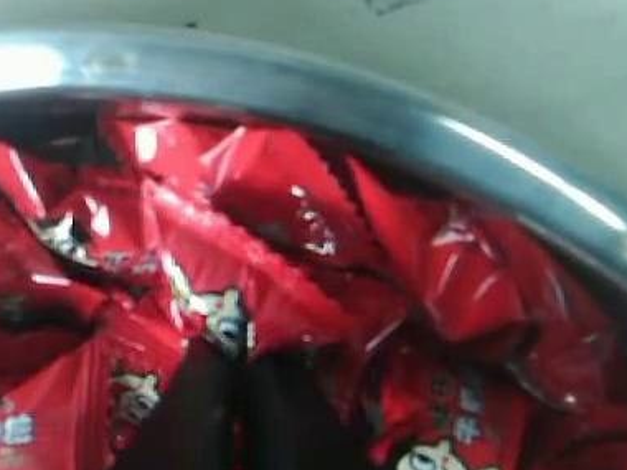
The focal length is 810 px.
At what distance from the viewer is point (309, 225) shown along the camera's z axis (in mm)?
111

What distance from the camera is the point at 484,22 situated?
12.4cm

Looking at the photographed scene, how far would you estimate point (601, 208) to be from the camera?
93mm

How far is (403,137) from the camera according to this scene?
92 mm

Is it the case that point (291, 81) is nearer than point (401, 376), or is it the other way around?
point (291, 81)

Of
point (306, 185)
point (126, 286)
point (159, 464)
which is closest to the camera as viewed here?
point (159, 464)

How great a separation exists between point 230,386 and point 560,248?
4.2 cm

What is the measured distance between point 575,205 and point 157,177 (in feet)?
0.189

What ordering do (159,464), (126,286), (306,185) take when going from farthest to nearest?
(126,286)
(306,185)
(159,464)

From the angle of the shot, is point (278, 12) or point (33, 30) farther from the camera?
point (278, 12)

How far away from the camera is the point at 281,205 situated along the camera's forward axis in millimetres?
110

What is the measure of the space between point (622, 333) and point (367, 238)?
0.035m

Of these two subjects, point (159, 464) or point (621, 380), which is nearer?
point (159, 464)

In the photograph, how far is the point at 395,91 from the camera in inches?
3.57

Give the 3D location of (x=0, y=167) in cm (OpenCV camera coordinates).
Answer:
(-4.7, -1.0, 11.8)

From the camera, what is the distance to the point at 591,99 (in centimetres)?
12.7

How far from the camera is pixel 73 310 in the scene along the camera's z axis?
0.131 meters

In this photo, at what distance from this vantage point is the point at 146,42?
0.298ft

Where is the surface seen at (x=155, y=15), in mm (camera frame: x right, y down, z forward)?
(-25, -35, 128)

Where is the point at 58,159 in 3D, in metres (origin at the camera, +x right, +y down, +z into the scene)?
(-0.039, -0.011, 0.120)

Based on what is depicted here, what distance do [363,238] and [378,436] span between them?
0.031 m

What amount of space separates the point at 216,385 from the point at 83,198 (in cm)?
3.7

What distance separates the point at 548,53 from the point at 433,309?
0.140 feet
